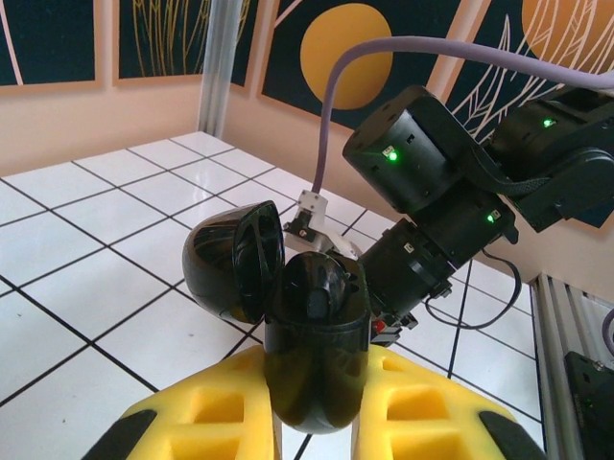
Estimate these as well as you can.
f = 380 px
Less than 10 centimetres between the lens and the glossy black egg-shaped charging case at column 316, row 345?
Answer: yes
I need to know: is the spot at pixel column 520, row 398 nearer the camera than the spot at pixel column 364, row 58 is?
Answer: yes
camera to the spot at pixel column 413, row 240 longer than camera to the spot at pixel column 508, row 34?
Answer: no
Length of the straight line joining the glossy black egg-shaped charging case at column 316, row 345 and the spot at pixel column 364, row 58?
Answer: I get 69.8 centimetres.
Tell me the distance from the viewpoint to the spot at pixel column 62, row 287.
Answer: Around 37.2 centimetres.
